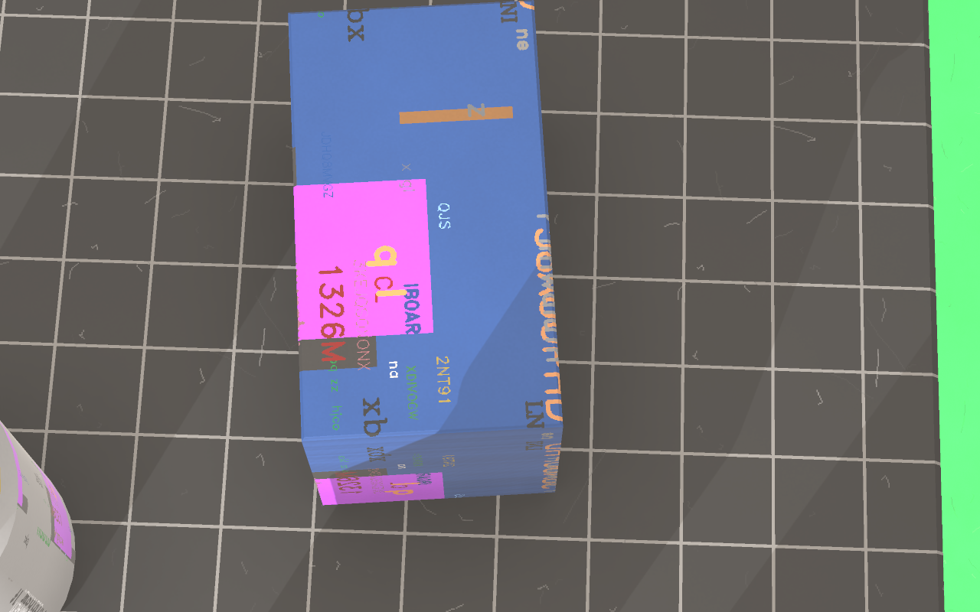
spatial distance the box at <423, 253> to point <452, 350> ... 0.026 metres
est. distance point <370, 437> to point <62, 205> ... 0.146 metres
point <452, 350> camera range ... 0.539 metres
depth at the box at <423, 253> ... 0.546 metres
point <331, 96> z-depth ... 0.559 metres
